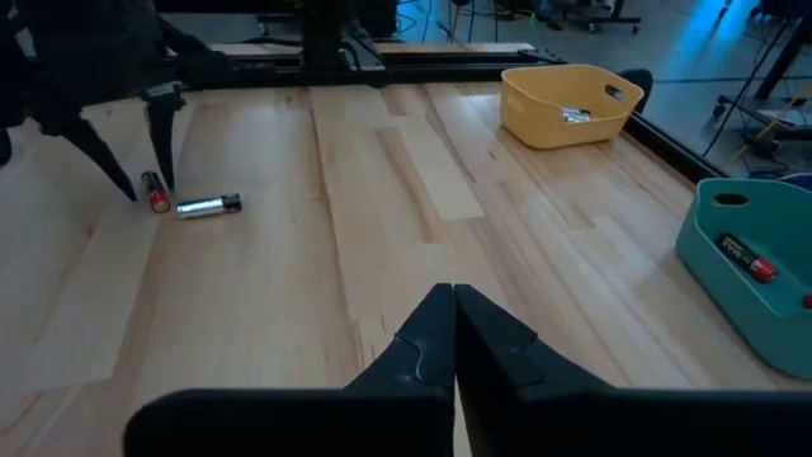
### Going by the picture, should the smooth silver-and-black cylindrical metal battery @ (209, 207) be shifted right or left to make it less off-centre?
right

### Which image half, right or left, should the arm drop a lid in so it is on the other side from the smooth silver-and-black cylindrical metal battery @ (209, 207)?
right

